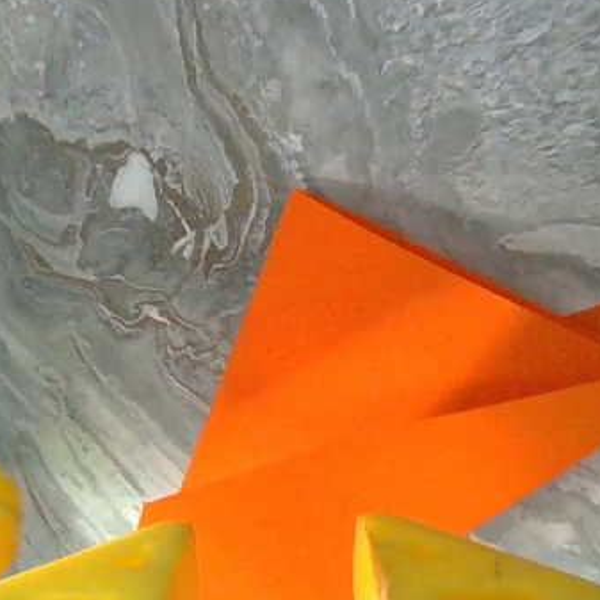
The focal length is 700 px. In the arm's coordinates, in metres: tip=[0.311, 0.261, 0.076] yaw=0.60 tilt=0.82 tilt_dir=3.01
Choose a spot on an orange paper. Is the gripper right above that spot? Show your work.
Orange paper: at (396, 385)
Where the gripper would land: (455, 480)
Offset right in the image ≈ -0.013 m
Offset up in the image ≈ 0.018 m
Image right, in the arm's axes = (cos(yaw), sin(yaw)) = (cos(0.60), sin(0.60)) = (0.825, 0.565)
Image up, in the arm's axes = (-sin(yaw), cos(yaw)) = (-0.565, 0.825)
Move = offset right × image right + offset up × image up = -0.013 × (0.825, 0.565) + 0.018 × (-0.565, 0.825) = (-0.021, 0.008) m
Target = tip + move = (0.311, 0.261) + (-0.021, 0.008) = (0.290, 0.269) m
Distance to move = √((-0.021)² + 0.008²) = 0.022 m
Lined up (within 0.02 m)? 0.022 ≥ 0.02, so no
